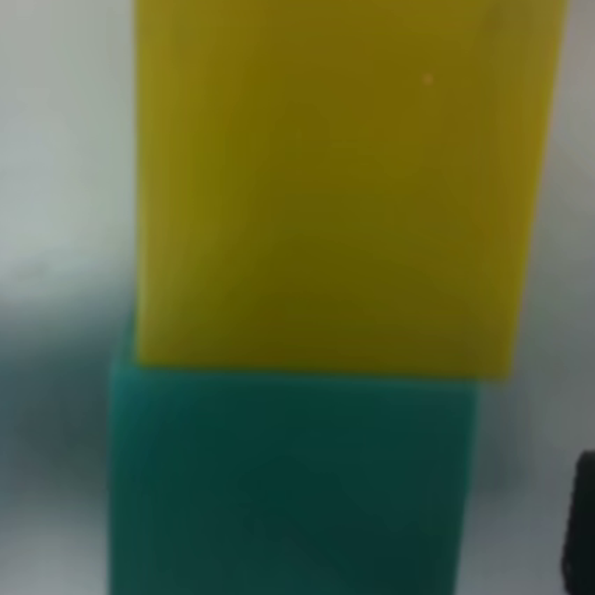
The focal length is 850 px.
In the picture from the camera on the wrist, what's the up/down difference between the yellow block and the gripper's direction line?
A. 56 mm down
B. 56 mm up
B
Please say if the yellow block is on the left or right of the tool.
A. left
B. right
B
